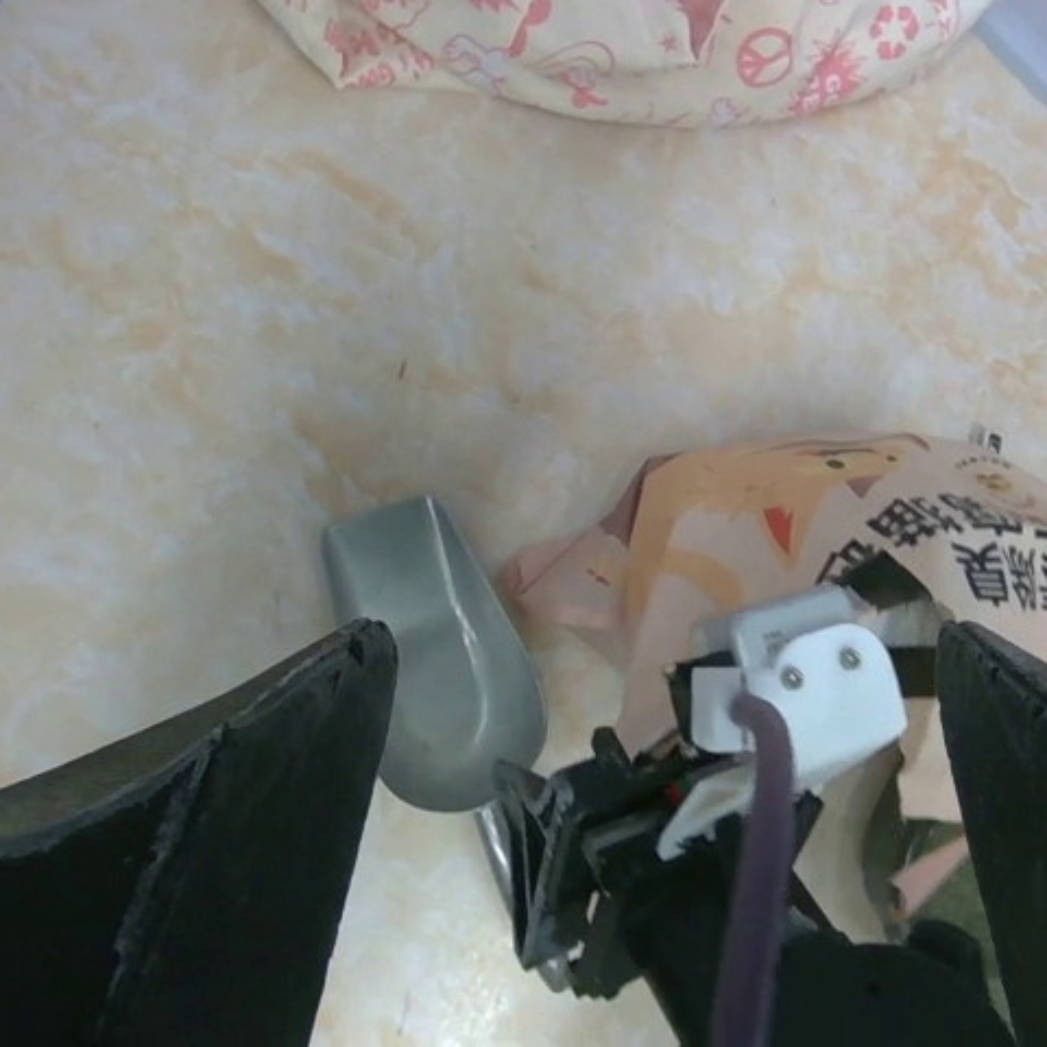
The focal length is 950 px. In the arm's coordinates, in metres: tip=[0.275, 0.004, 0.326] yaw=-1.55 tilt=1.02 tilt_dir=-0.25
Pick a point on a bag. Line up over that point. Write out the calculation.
Bag: at (967, 579)
Going straight down, the gripper lands at: (394, 621)
Error right in the image ~ 0.169 m
Error up in the image ~ 0.015 m
Image right, in the arm's axes = (cos(yaw), sin(yaw)) = (cos(-1.55), sin(-1.55)) = (0.021, -1.000)
Image up, in the arm's axes = (-sin(yaw), cos(yaw)) = (1.000, 0.021)
Move = error right * image right + error up * image up = 0.169 * (0.021, -1.000) + 0.015 * (1.000, 0.021) = (0.019, -0.169) m
Target = tip + move = (0.275, 0.004) + (0.019, -0.169) = (0.294, -0.165) m
Length of the move = sqrt(0.019**2 + (-0.169)**2) = 0.170 m
Already lined up (within 0.02 m)? 0.170 >= 0.02, so no
